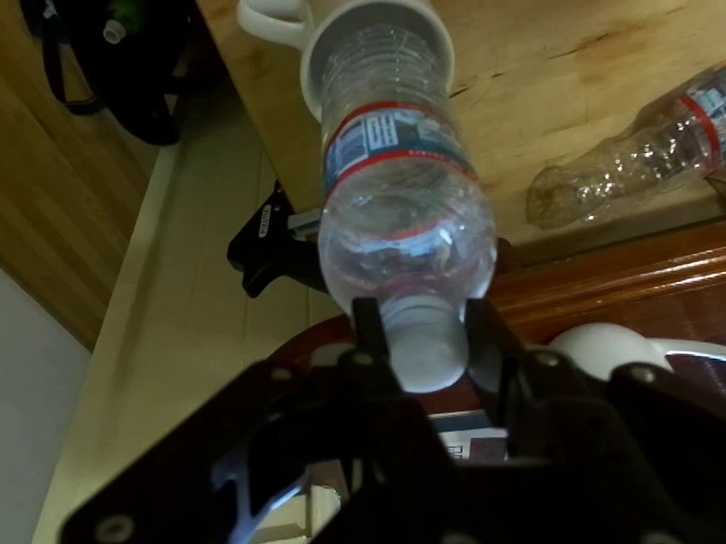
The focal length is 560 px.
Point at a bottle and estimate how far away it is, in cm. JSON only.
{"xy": [406, 241], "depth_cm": 17.9}
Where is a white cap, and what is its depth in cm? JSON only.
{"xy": [420, 319], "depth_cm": 16.1}
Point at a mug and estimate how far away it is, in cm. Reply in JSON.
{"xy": [301, 24], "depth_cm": 30.4}
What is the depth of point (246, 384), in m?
0.115
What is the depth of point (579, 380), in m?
0.119
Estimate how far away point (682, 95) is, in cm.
39.1
